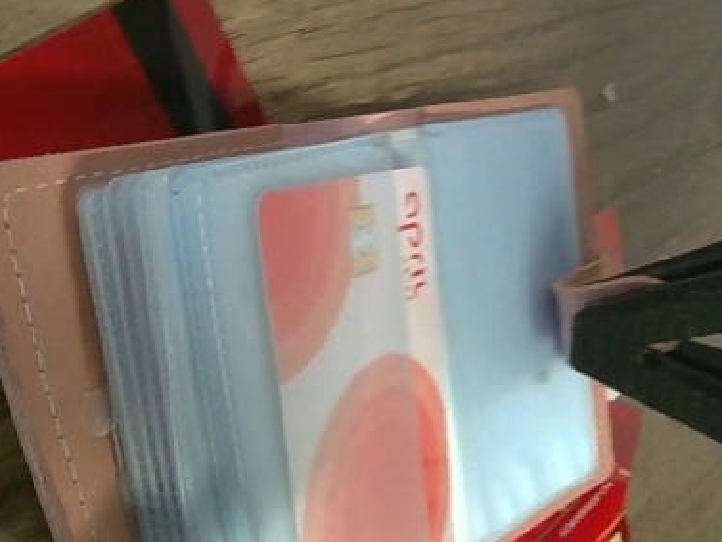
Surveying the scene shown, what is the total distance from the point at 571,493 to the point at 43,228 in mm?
148

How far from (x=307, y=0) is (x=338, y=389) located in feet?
0.239

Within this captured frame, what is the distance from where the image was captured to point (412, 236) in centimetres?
14.1

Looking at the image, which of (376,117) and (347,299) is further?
(376,117)

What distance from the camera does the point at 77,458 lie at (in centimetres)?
9.1

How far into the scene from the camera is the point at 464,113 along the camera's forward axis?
16.2 centimetres

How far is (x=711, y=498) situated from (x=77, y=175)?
0.266 m

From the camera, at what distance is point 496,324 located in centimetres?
16.5

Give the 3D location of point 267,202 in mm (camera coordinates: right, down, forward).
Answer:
(-13, -10, 106)

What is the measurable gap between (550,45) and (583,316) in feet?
0.235

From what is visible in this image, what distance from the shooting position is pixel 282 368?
0.356 ft

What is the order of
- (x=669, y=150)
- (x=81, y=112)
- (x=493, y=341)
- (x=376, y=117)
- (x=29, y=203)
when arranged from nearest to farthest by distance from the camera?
1. (x=29, y=203)
2. (x=81, y=112)
3. (x=376, y=117)
4. (x=493, y=341)
5. (x=669, y=150)

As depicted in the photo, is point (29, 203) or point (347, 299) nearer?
point (29, 203)

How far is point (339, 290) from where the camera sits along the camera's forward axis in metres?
0.120

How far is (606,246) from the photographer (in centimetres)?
22.0

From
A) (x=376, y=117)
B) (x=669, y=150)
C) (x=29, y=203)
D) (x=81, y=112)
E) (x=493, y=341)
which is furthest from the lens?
(x=669, y=150)

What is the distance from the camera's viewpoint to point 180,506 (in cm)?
9.5

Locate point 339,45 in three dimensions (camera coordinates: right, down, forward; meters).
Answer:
(-0.004, -0.043, 0.149)

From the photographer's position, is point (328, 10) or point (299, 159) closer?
point (299, 159)

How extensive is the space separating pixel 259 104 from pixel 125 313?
0.057 m

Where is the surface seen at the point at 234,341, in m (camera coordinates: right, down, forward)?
(-0.017, 0.010, 0.101)

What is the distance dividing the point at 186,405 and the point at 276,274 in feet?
0.077

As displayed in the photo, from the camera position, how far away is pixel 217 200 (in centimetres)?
9.9
